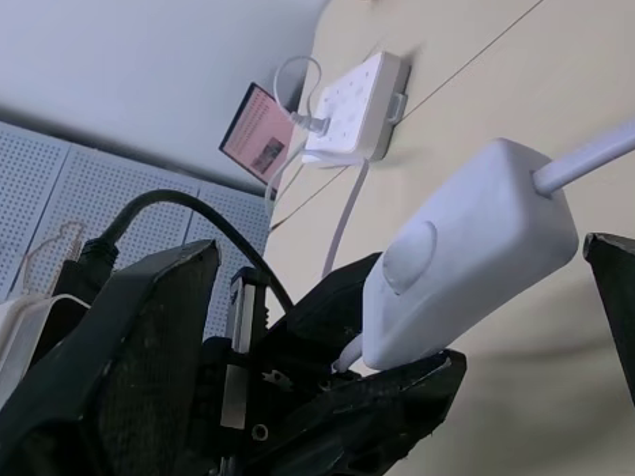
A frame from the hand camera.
**Looking at this photo, what's the depth of pixel (101, 256)? Round it.**
Somewhere near 17 cm.

**Looking at this photo, what's the depth of pixel (400, 252)? Round it.**
Somewhere near 11 cm.

**Looking at this photo, what's the depth of pixel (541, 250)? Round it.**
Somewhere near 9 cm.

**Looking at this photo, what's the depth of pixel (399, 80)? Round it.**
Somewhere near 45 cm.

